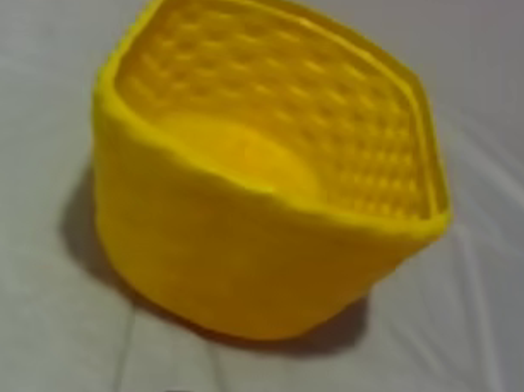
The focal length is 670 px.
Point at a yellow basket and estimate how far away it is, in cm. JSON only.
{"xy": [273, 197], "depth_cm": 26.2}
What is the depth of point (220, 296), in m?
0.316
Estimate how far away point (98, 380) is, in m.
0.306
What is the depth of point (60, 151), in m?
0.407
